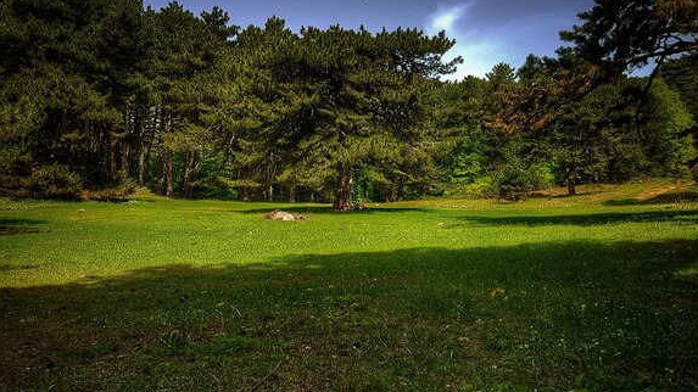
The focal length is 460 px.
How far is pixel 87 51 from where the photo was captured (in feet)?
149

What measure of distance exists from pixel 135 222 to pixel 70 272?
1785cm

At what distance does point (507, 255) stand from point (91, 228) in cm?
2333

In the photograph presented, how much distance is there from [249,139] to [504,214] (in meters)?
26.2

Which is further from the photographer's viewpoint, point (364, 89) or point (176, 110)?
point (176, 110)

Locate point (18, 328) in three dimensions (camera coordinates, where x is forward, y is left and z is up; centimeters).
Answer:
(802, 568, -227)

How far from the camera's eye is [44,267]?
49.7 ft

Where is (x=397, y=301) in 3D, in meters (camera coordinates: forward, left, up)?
(8.57, -0.92, -1.98)

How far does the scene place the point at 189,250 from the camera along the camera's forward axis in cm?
1922

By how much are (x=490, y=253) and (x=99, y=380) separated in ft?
40.9

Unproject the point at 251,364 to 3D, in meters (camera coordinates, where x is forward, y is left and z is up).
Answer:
(5.59, 1.18, -2.05)

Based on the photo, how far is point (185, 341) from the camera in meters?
6.66

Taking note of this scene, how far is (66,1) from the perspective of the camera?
4673 cm

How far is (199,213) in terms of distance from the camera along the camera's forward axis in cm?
3889

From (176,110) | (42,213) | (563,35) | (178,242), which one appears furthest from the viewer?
(176,110)

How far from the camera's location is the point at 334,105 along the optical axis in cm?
4059

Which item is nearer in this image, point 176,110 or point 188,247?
point 188,247

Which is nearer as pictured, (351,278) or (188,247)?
(351,278)

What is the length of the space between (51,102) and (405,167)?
32884 millimetres

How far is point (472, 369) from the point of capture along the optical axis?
16.9ft

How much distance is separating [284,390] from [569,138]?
6849 cm

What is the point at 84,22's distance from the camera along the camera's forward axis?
4895 cm

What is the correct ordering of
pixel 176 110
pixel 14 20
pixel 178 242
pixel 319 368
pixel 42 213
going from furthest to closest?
1. pixel 176 110
2. pixel 14 20
3. pixel 42 213
4. pixel 178 242
5. pixel 319 368
